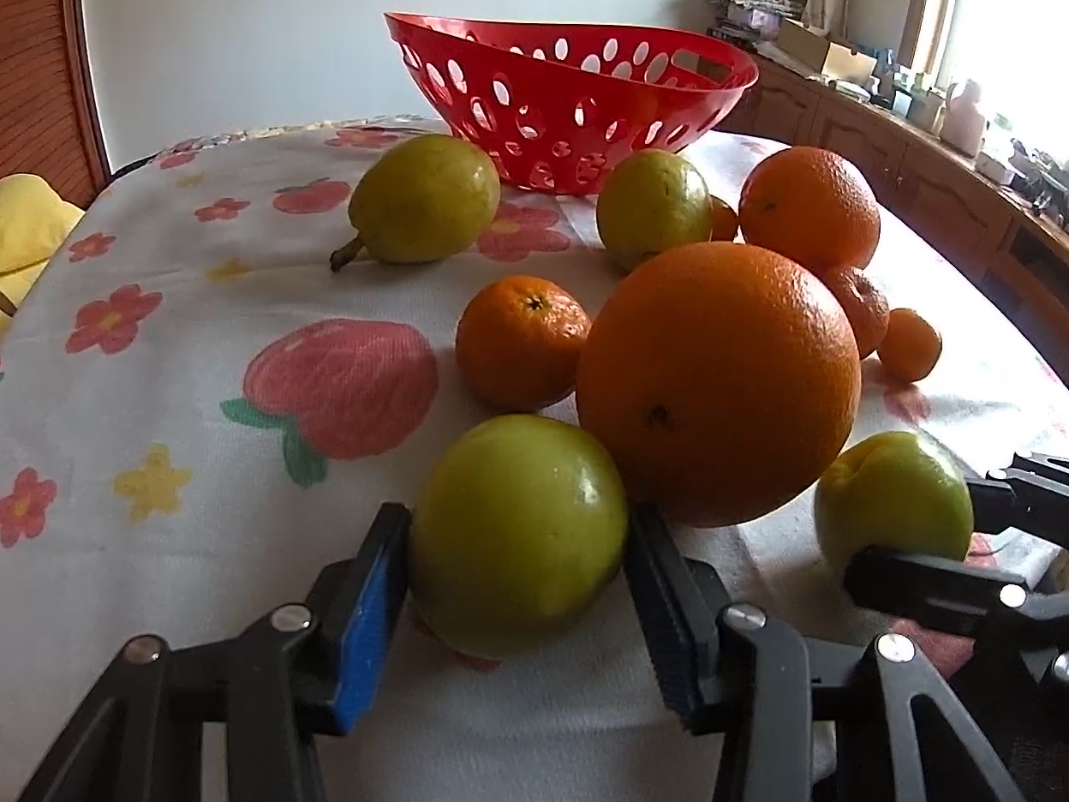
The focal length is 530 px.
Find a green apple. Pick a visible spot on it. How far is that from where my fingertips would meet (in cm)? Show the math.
Where the fingertips would meet: pixel (520, 519), depth ≈ 13.1 cm
Green apple: pixel (517, 524), depth ≈ 9.5 cm
Ahead = object depth - fingertip depth = 9.5 - 13.1 = -3.6 cm
Right of the fingertips ≈ 0.0 cm
Down from the fingertips ≈ -0.8 cm
Distance = sqrt(ahead^2 + right^2 + down^2) = sqrt((-3.6)^2 + 0.0^2 + (-0.8)^2) = 3.7 cm
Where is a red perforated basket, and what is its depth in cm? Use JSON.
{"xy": [440, 44], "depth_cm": 21.7}
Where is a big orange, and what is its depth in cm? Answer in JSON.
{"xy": [719, 383], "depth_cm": 11.3}
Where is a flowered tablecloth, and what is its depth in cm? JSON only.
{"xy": [140, 344], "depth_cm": 18.9}
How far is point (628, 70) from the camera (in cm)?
37.2
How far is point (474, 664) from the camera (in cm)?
12.0
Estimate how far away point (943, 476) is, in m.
0.107
